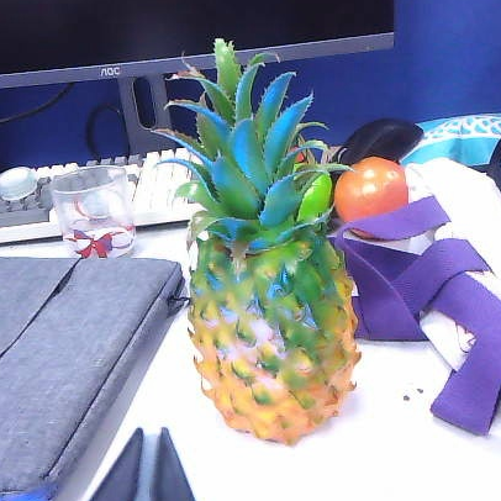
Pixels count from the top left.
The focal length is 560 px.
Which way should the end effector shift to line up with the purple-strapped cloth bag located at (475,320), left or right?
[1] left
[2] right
2
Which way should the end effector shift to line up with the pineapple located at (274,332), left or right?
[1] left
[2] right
2
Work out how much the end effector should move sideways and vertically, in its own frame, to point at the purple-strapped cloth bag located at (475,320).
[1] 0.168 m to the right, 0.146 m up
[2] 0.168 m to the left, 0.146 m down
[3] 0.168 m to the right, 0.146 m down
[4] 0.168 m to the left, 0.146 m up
3
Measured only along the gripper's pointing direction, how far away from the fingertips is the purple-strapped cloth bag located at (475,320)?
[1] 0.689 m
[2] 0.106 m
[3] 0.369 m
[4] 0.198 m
4
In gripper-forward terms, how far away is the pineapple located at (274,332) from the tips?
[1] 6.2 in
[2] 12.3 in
1
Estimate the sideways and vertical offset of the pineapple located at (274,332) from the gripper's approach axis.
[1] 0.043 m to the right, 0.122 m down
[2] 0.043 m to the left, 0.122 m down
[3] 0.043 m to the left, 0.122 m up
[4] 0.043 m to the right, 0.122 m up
1
